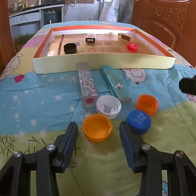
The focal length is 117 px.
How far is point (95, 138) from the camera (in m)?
0.110
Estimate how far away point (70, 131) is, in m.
0.099
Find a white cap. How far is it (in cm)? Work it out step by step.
Pixel: (108, 106)
Edges: (97, 100), (119, 111)
Apparent size = √((119 - 97)² + (111 - 100)²) = 25 px
True size ≈ 3.0 cm
Distance from the camera = focal length × true size / apparent size = 117 × 3.0 / 25 = 14.0 cm
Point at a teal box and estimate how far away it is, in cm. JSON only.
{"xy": [116, 83], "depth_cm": 17.1}
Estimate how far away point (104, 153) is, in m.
0.107
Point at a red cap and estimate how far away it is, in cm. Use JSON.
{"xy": [132, 46], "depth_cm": 26.8}
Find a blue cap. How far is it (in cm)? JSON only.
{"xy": [139, 121], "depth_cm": 12.3}
